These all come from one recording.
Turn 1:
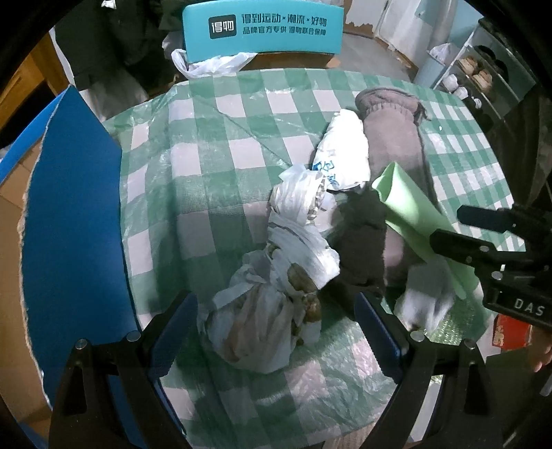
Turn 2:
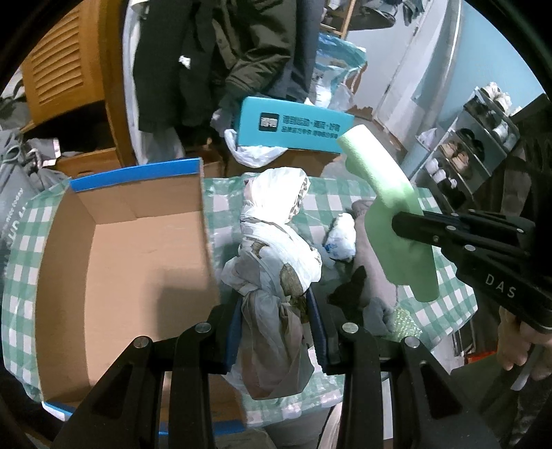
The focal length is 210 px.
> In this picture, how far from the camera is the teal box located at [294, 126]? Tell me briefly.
I'd estimate 20.6 inches.
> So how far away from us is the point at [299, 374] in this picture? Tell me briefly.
Its depth is about 3.5 inches.
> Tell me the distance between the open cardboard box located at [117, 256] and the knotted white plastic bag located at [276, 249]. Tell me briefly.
About 11.7 inches, straight-line.
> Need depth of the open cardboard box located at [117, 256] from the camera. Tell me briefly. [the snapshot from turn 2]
It's about 10.5 inches away.
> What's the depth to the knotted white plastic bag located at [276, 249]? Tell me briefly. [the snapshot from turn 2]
About 4.3 inches from the camera.
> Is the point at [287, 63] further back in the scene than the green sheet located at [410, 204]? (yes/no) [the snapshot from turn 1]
yes
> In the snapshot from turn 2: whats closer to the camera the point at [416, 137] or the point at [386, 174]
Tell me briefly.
The point at [386, 174] is nearer the lens.
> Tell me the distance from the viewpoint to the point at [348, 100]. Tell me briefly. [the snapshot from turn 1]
Looks like 8.8 inches.
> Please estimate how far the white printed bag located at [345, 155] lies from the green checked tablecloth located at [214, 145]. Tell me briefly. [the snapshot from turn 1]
I'd say 4.7 inches.
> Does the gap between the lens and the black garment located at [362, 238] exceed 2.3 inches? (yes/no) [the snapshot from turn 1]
yes
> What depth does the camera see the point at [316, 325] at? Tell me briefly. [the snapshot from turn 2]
3.4 inches.
